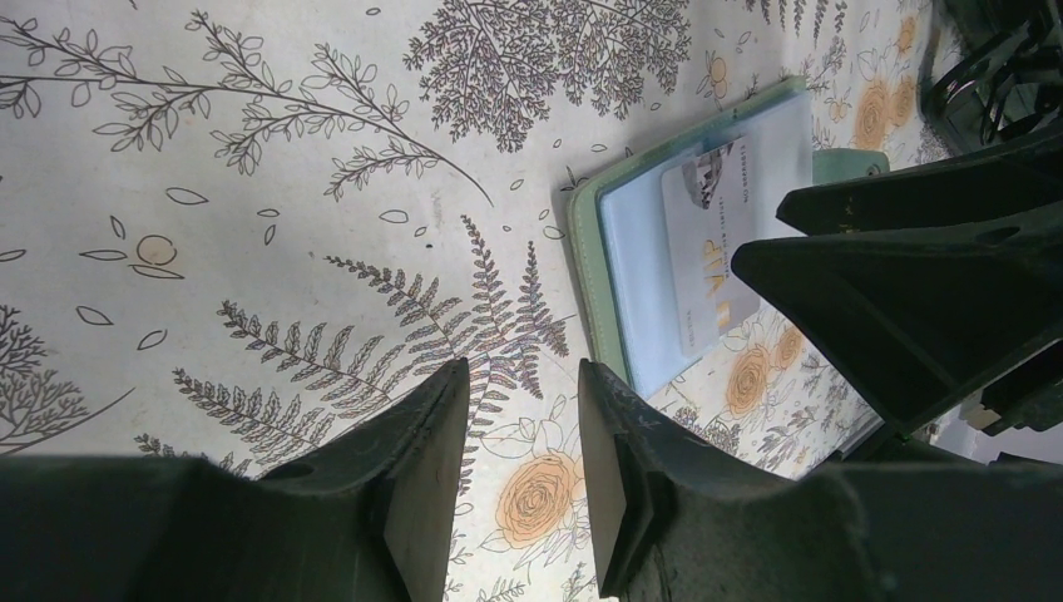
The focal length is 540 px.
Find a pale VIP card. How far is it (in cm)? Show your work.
Pixel: (710, 222)
Opposite edges: (705, 153), (716, 340)
Size in the image = √((716 - 705)² + (340 - 153)²) = 187 px
True size ≈ 8.6 cm
Depth = focal length · true size / size in the image = 540 · 8.6 / 187 = 24.8 cm
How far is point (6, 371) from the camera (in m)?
0.11
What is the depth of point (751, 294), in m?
0.26
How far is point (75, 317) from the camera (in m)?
0.12
